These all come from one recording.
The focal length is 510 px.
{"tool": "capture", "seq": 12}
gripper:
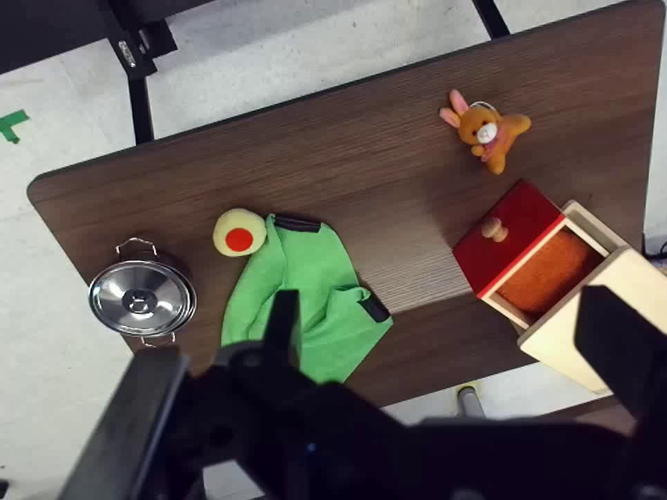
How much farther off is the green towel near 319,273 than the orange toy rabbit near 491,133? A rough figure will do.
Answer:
11cm
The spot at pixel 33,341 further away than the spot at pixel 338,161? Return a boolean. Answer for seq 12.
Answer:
True
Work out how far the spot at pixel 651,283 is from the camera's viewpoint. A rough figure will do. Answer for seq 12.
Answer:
51cm
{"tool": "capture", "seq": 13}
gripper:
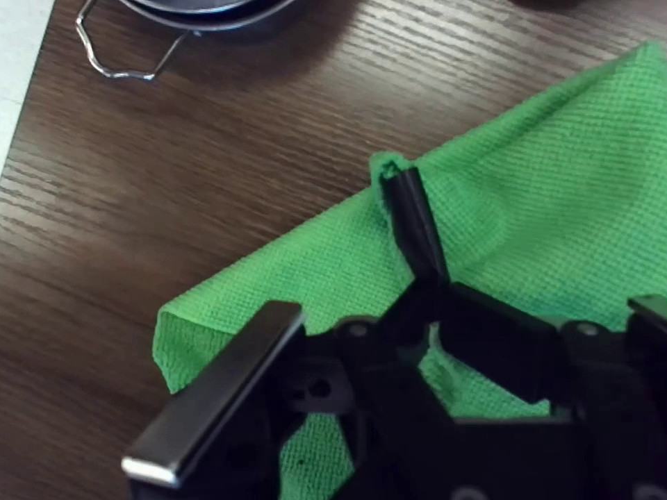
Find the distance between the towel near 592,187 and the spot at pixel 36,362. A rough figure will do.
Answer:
23cm
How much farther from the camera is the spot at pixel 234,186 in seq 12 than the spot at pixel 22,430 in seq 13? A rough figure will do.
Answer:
29cm
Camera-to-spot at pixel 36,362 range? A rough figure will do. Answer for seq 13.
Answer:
23cm
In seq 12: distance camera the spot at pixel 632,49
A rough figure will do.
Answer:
49cm
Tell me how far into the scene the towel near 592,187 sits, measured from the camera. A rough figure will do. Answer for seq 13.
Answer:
16cm
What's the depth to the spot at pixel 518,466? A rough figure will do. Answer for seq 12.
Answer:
8cm
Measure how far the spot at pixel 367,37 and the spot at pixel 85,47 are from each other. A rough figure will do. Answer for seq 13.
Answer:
11cm
